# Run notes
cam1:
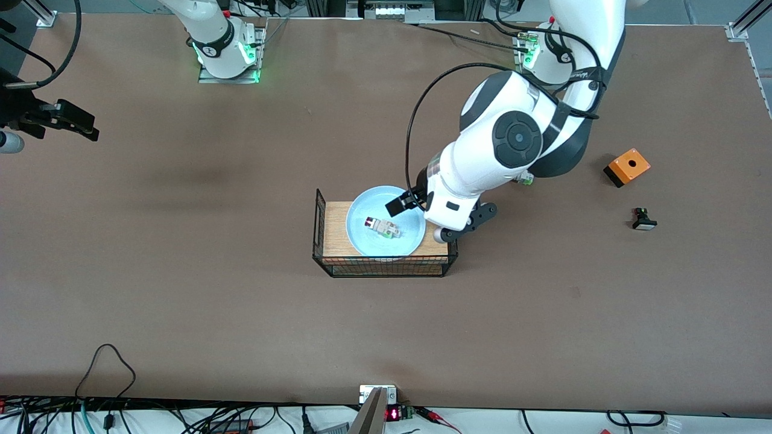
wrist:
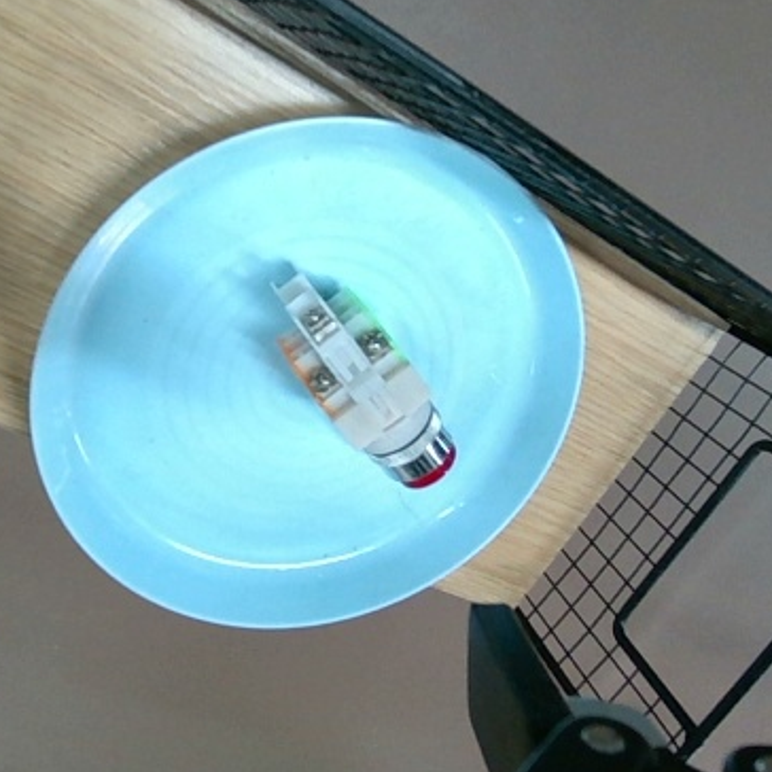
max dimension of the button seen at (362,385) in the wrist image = 3.2 inches
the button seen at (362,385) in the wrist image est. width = 1.1 inches
